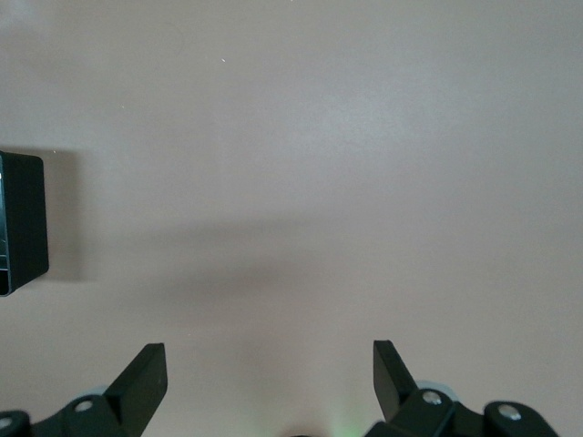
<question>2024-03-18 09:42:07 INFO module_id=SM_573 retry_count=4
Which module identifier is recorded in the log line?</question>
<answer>SM_573</answer>
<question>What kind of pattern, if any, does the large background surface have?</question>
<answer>Plain, with no printed pattern</answer>
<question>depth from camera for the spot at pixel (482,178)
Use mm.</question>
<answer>618 mm</answer>
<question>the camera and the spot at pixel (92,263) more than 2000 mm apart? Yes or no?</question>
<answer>no</answer>
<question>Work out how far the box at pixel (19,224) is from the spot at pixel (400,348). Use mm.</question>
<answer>709 mm</answer>
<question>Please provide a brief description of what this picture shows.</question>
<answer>The picture shows two gripper fingers at the bottom edge in front of a pale surface, with a dark, box-like object partly visible at the left edge.</answer>
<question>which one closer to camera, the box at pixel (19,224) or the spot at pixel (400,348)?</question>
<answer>the box at pixel (19,224)</answer>
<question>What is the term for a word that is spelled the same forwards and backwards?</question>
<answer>Such a word is called a palindrome.</answer>
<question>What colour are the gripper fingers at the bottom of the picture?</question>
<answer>The gripper fingers are black.</answer>
